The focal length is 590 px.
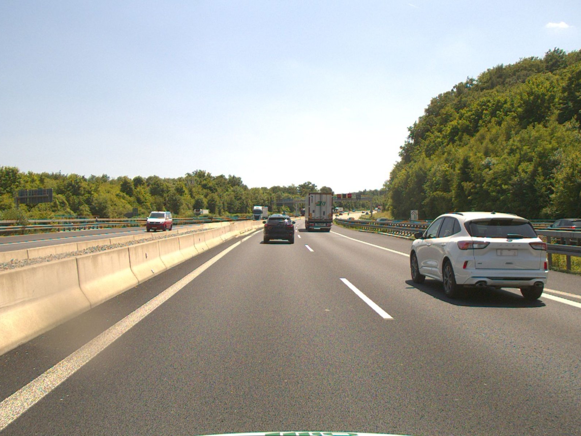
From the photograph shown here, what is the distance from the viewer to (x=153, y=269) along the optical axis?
49.1 ft

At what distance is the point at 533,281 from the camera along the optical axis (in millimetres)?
9683

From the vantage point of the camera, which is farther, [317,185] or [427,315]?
[317,185]

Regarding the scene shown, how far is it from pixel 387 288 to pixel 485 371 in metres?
7.10

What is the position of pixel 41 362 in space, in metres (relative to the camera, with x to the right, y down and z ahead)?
(-2.61, 1.44, 6.11)

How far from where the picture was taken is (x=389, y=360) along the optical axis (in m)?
6.42

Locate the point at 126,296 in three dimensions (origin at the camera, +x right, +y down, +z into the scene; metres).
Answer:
(-3.13, 1.43, 11.13)

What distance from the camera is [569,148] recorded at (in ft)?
233

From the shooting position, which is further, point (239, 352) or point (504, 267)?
point (504, 267)

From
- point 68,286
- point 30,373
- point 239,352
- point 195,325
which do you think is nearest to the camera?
point 30,373

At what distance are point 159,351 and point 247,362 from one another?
3.64 ft

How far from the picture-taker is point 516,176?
72061 millimetres

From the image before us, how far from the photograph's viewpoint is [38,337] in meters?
7.29

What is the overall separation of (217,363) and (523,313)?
595 cm

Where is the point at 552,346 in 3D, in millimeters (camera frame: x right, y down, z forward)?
(3188, 1494, 7208)

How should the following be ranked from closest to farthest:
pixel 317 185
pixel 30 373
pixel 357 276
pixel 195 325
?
pixel 30 373
pixel 195 325
pixel 357 276
pixel 317 185

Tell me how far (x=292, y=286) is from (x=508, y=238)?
5068 mm

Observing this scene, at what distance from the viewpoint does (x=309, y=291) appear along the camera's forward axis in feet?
40.9

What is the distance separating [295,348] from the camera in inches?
267

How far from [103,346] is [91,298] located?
3.03 meters

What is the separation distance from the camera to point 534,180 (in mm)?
71329

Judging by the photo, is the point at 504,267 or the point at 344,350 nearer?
the point at 344,350

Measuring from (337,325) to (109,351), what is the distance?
3291mm
